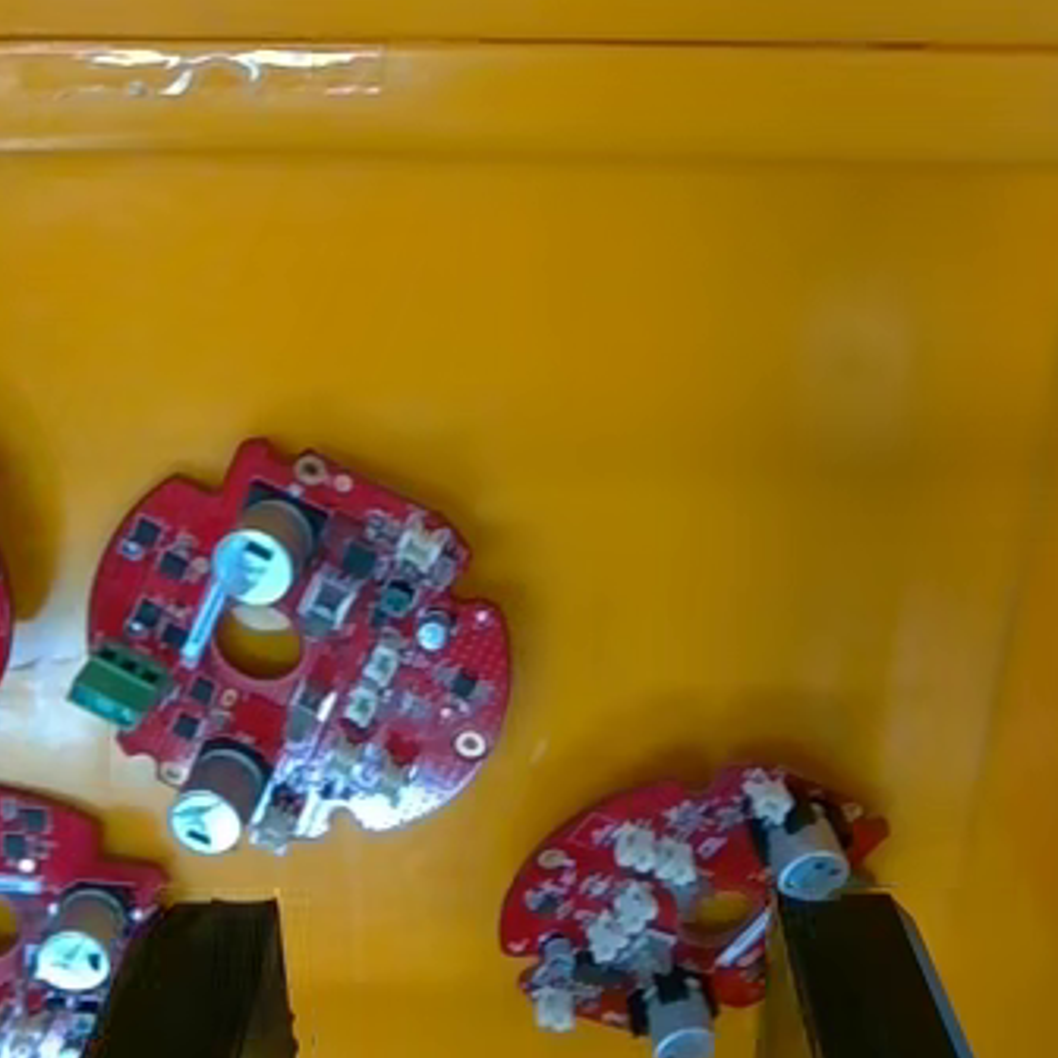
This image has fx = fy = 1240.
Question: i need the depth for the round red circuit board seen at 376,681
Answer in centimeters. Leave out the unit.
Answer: 25.6

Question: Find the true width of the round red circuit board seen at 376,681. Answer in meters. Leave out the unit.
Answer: 0.080

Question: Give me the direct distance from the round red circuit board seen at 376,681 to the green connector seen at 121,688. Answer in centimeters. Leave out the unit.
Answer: 5.3

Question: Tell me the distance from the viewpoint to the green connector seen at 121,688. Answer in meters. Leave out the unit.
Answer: 0.257

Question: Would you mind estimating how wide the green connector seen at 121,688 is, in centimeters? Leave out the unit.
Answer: 1.6

